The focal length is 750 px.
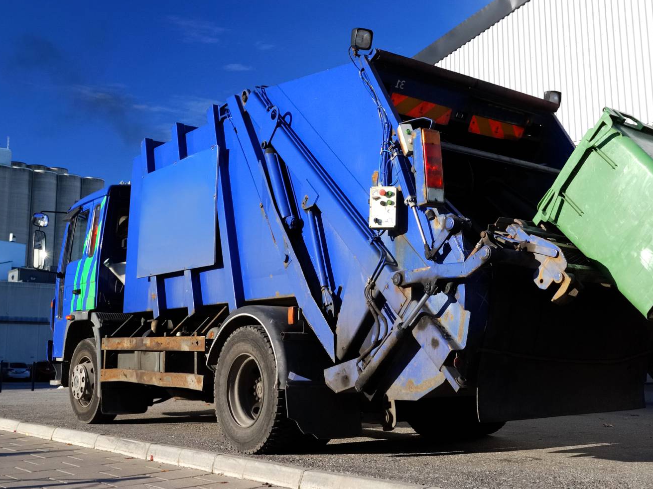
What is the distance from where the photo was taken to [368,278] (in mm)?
5001

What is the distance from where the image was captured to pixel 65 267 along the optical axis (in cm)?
981

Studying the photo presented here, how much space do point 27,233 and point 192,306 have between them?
46248 millimetres

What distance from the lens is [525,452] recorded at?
5703 millimetres

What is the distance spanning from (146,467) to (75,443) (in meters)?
1.76

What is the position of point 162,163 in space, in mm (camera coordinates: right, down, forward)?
(-1633, -805, 7644)

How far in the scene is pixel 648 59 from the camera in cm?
1233

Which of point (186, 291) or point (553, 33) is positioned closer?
point (186, 291)

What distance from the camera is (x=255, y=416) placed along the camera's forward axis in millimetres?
5840

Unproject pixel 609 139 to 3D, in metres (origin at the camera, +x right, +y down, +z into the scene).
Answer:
(1.76, -0.66, 4.56)

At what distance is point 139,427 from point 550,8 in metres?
10.6

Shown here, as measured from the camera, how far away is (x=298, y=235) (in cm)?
574

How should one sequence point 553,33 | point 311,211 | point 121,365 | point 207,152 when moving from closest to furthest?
point 311,211 < point 207,152 < point 121,365 < point 553,33

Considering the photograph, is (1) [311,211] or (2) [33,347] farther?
(2) [33,347]

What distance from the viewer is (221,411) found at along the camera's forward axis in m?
5.98

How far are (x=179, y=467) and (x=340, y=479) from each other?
1.64 metres

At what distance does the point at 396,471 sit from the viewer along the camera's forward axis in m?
4.80

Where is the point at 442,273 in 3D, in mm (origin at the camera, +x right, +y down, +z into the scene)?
(692, 173, 4460)

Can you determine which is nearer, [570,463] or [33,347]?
[570,463]

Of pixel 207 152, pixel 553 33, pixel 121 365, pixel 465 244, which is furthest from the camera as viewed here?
pixel 553 33

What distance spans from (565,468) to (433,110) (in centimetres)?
282

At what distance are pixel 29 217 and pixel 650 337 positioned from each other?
164 ft

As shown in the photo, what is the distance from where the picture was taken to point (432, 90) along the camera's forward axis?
5.84 meters
